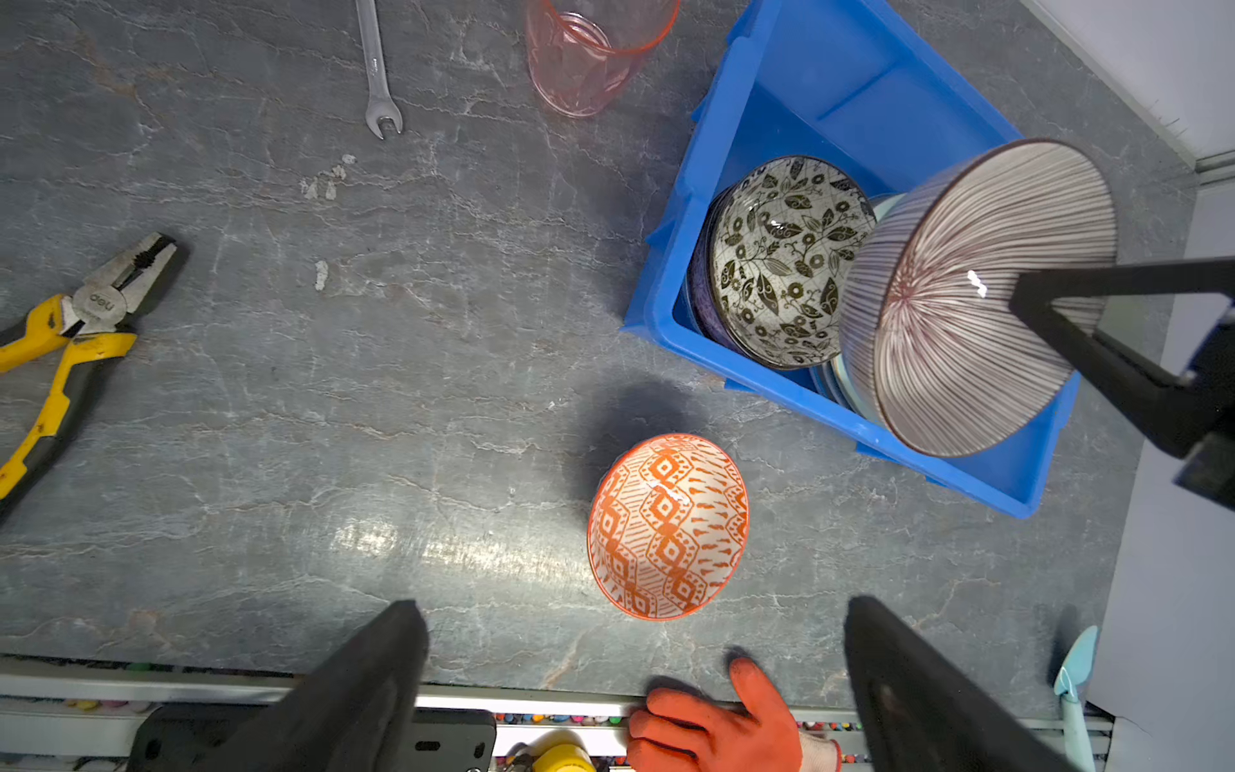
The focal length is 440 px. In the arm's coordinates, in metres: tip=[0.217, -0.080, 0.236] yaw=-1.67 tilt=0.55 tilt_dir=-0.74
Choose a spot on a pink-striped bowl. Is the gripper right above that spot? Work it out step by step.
Pink-striped bowl: pixel (954, 371)
Spot straight below the gripper: (509, 448)
Error right in the image ≈ 0.192 m
Error up in the image ≈ 0.050 m
Image right, in the arm's axes = (cos(yaw), sin(yaw)) = (cos(-1.67), sin(-1.67)) = (-0.099, -0.995)
Image up, in the arm's axes = (-sin(yaw), cos(yaw)) = (0.995, -0.099)
Move = error right × image right + error up × image up = 0.192 × (-0.099, -0.995) + 0.050 × (0.995, -0.099) = (0.031, -0.196) m
New position = tip + move = (0.217, -0.080) + (0.031, -0.196) = (0.248, -0.276) m
Length of the move = √(0.031² + (-0.196)²) = 0.198 m
Lined up (within 0.02 m)? 0.198 ≥ 0.02, so no
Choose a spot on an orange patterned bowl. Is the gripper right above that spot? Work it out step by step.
Orange patterned bowl: pixel (671, 510)
Spot straight below the gripper: (509, 448)
Error right in the image ≈ 0.121 m
Error up in the image ≈ -0.051 m
Image right, in the arm's axes = (cos(yaw), sin(yaw)) = (cos(-1.67), sin(-1.67)) = (-0.099, -0.995)
Image up, in the arm's axes = (-sin(yaw), cos(yaw)) = (0.995, -0.099)
Move = error right × image right + error up × image up = 0.121 × (-0.099, -0.995) + (-0.051) × (0.995, -0.099) = (-0.063, -0.115) m
New position = tip + move = (0.217, -0.080) + (-0.063, -0.115) = (0.154, -0.195) m
Length of the move = √((-0.063)² + (-0.115)²) = 0.131 m
Lined up (within 0.02 m)? 0.131 ≥ 0.02, so no
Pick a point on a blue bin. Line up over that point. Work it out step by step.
Blue bin: pixel (833, 87)
Spot straight below the gripper: (509, 448)
Error right in the image ≈ 0.235 m
Error up in the image ≈ 0.250 m
Image right, in the arm's axes = (cos(yaw), sin(yaw)) = (cos(-1.67), sin(-1.67)) = (-0.099, -0.995)
Image up, in the arm's axes = (-sin(yaw), cos(yaw)) = (0.995, -0.099)
Move = error right × image right + error up × image up = 0.235 × (-0.099, -0.995) + 0.250 × (0.995, -0.099) = (0.225, -0.259) m
New position = tip + move = (0.217, -0.080) + (0.225, -0.259) = (0.442, -0.339) m
Length of the move = √(0.225² + (-0.259)²) = 0.343 m
Already lined up (within 0.02 m)? 0.343 ≥ 0.02, so no
